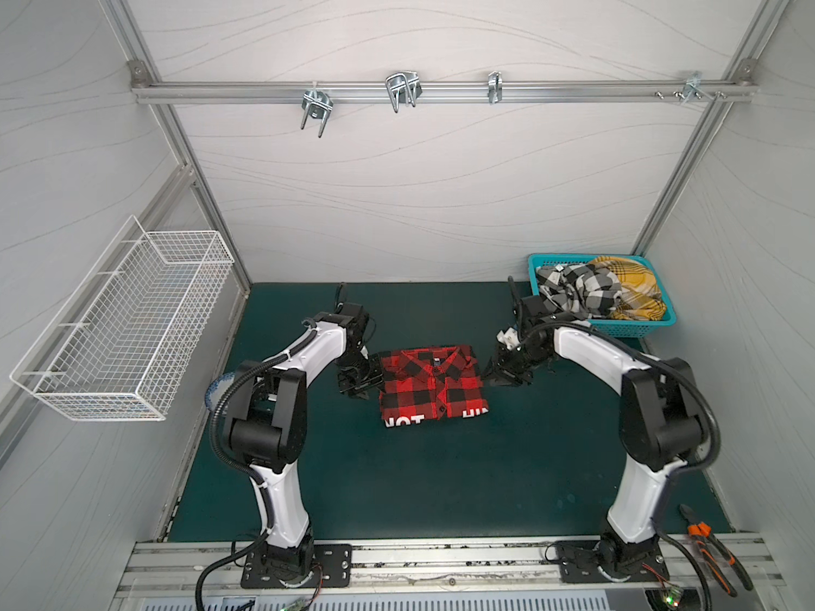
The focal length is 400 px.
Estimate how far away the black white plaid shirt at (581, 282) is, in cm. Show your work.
Opposite edges: (569, 299), (593, 264)
Physical size ≈ 11.8 cm
Size in the image = √((593 − 569)² + (299 − 264)²) = 42 px
Distance = focal length × physical size ÷ size in the image = 400 × 11.8 ÷ 42 = 112.4 cm
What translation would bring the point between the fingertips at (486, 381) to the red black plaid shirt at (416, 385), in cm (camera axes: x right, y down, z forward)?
-16.4, 1.3, 2.3
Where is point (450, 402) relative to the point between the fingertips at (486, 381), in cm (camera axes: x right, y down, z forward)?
-8.4, 4.9, -0.2
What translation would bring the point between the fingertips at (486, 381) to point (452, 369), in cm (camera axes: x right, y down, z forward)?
-7.4, -2.1, 6.9
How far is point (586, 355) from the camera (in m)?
0.636
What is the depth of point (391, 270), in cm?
119.9
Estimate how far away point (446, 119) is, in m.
0.892
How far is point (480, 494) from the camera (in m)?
0.850
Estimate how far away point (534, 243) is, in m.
1.176
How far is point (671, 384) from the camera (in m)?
0.559
